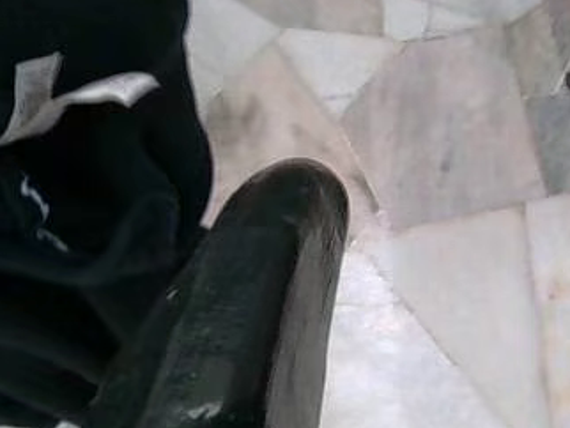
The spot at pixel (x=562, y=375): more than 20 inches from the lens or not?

yep

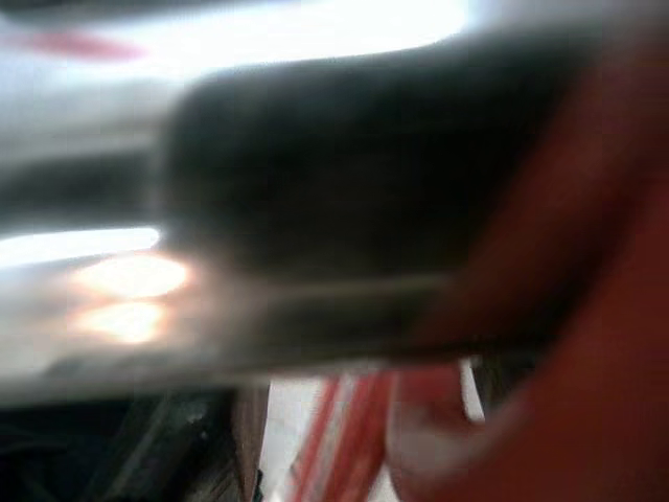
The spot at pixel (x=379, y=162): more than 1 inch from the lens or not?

yep

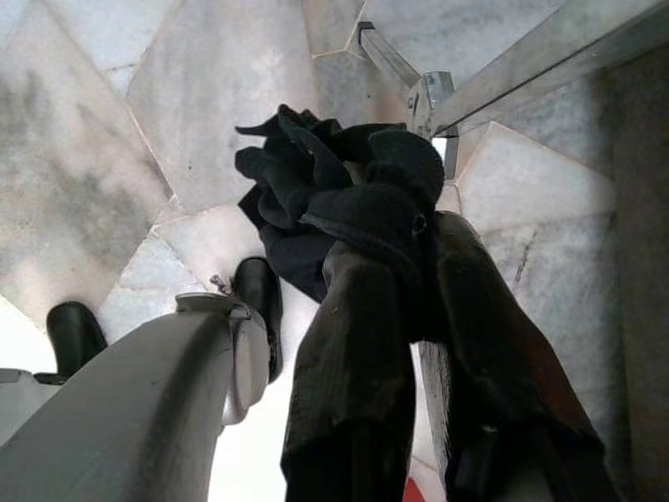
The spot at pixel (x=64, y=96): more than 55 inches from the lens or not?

nope

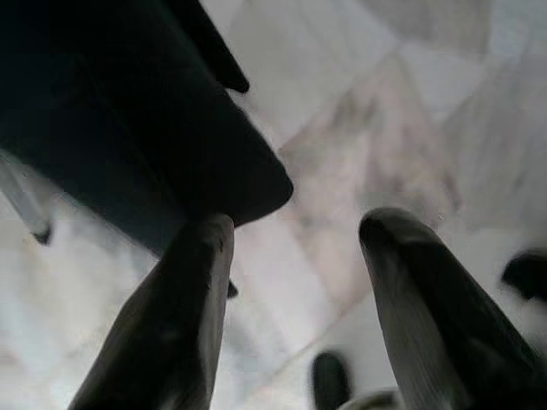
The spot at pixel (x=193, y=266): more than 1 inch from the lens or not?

yep

